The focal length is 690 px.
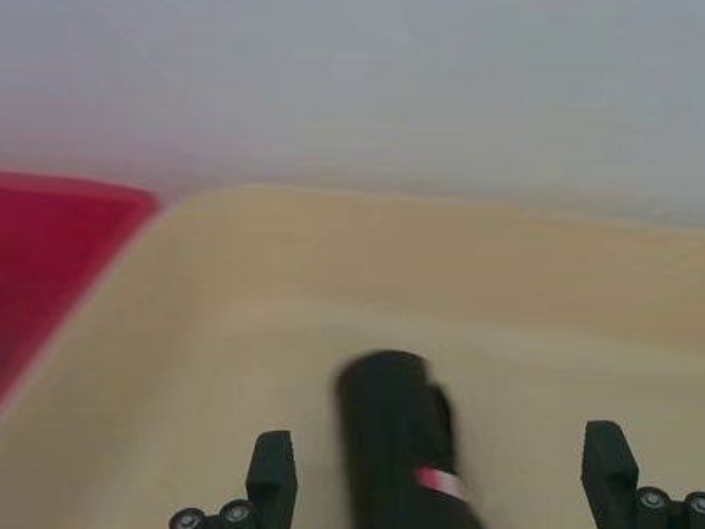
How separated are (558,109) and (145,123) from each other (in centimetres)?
24.0

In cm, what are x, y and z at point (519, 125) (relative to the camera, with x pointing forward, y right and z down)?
(36.5, 8.9, -7.4)

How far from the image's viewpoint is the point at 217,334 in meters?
0.38

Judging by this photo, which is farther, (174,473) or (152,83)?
(152,83)

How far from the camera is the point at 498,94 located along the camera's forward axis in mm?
357

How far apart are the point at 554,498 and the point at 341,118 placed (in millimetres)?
228

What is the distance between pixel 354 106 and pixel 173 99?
10.7 centimetres

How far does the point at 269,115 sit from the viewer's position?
0.40 meters

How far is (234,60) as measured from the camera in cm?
38.4

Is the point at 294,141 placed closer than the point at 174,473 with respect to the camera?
No

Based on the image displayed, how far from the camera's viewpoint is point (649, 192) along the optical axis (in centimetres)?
37.0

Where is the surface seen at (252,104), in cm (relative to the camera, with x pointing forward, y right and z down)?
(39.9, -5.6, -9.0)

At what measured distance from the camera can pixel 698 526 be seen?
0.437 ft

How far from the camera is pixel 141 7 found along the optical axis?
0.38 m

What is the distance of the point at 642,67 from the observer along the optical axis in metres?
0.33

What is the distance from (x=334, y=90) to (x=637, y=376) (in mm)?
222

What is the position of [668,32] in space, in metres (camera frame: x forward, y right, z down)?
(0.314, 0.147, -0.108)

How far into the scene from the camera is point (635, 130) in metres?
0.35

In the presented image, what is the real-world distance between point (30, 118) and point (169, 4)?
0.13m

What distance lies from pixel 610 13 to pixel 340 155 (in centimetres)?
16.4
